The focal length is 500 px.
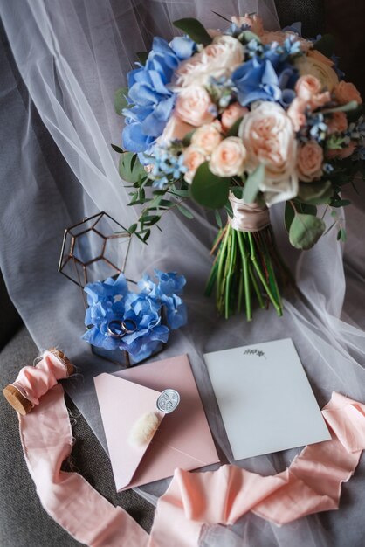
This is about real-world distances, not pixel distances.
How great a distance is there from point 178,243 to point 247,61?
1.54ft

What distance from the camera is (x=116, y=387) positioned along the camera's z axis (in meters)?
0.96

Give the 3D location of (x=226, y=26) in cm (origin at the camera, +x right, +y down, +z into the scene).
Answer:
(8, -44, 89)

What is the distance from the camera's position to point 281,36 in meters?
0.76

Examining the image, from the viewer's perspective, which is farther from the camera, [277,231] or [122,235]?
[277,231]

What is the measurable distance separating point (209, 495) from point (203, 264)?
497mm

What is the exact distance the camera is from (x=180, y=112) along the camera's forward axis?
0.69 meters

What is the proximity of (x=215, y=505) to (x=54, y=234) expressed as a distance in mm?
628

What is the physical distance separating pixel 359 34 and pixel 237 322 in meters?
0.69

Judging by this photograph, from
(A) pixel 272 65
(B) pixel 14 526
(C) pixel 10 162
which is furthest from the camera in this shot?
(C) pixel 10 162

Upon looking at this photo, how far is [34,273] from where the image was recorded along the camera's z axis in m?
1.08

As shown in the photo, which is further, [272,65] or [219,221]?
[219,221]

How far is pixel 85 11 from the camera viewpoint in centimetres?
85

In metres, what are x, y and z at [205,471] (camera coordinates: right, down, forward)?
(0.04, 0.34, 0.86)

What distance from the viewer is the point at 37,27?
86 centimetres

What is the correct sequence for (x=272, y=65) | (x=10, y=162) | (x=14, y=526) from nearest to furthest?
(x=272, y=65)
(x=14, y=526)
(x=10, y=162)

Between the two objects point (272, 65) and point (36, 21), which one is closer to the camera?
point (272, 65)

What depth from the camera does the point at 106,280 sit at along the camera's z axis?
978 mm

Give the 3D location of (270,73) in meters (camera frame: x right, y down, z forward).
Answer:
(0.12, -0.27, 0.67)

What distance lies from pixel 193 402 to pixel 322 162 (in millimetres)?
493

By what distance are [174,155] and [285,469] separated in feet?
1.83

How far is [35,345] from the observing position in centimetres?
105

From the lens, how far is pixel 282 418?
917 millimetres
